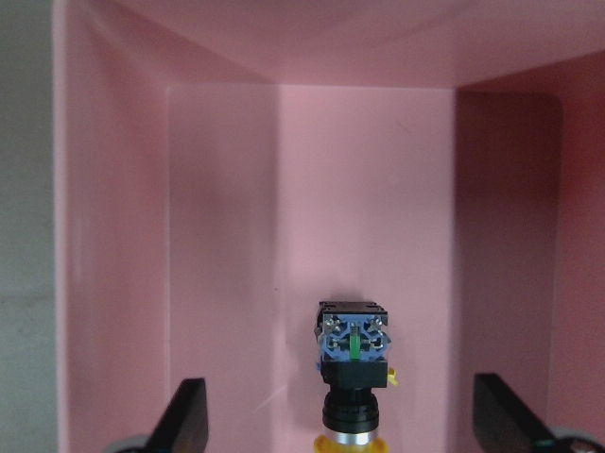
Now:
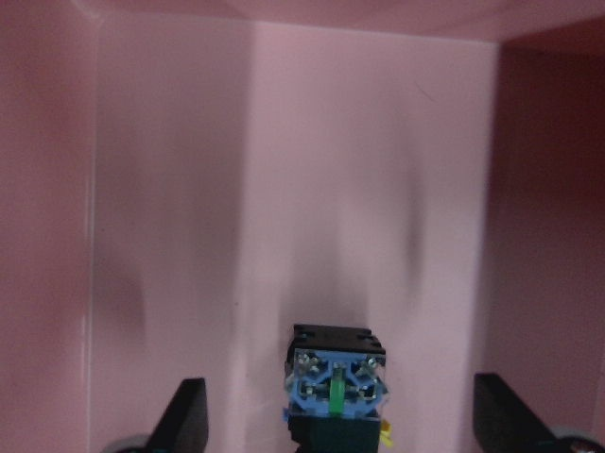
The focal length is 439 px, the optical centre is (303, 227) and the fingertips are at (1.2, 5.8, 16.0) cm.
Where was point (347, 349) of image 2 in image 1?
[360, 312]
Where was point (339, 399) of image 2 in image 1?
[357, 349]
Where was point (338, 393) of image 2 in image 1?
[355, 344]
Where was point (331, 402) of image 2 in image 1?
[351, 351]
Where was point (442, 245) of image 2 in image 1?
[424, 238]
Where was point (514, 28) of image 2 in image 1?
[464, 78]
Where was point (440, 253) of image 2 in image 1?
[423, 243]
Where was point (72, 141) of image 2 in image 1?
[155, 177]
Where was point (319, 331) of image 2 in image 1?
[339, 304]
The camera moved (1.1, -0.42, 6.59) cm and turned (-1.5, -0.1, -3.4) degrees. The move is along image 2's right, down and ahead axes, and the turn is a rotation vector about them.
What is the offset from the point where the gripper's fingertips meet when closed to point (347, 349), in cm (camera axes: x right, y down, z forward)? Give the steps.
Match in image 1: (360, 312)
Lens distortion: small
With the camera's turn undone = (360, 312) rotated by (1.5, 0.1, 3.4) degrees = (356, 303)
Disparity in y = 303 − 349 = -46 px
Pixels from centre = 303 − 227 = 76 px
Depth = (focal length × move down − pixels from centre × move ahead) ÷ disparity = (439 × (-0.42) − 76 × 6.59) ÷ (-46) = (-184.38 − 500.84) ÷ (-46) = -685.22 ÷ (-46) = 14.9 cm
Right of the camera = (x − centre x) × depth ÷ focal length = (347 − 303) × 14.9 ÷ 439 = 1.5 cm
Down from the camera = (y − centre y) × depth ÷ focal length = (349 − 227) × 14.9 ÷ 439 = 4.1 cm
From the fingertips = (right, down, depth) − fingertips = (1.5, 4.1, 14.9) − (1.2, 5.8, 16.0) = (0.3, -1.7, -1.1) cm
Between the fingers? maybe
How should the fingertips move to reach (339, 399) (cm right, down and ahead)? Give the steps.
Match in image 1: (357, 349)
Lens distortion: small
With the camera's turn undone = (357, 349) rotated by (1.5, 0.1, 3.4) degrees = (350, 340)
Disparity in y = 340 − 399 = -59 px
Pixels from centre = 340 − 227 = 113 px
Depth = (focal length × move down − pixels from centre × move ahead) ÷ disparity = (439 × (-0.42) − 113 × 6.59) ÷ (-59) = (-184.38 − 744.67) ÷ (-59) = -929.05 ÷ (-59) = 15.7 cm
Right of the camera = (x − centre x) × depth ÷ focal length = (339 − 303) × 15.7 ÷ 439 = 1.3 cm
Down from the camera = (y − centre y) × depth ÷ focal length = (399 − 227) × 15.7 ÷ 439 = 6.2 cm
From the fingertips = (right, down, depth) − fingertips = (1.3, 6.2, 15.7) − (1.2, 5.8, 16.0) = (0.1, 0.4, -0.3) cm
Between the fingers? yes
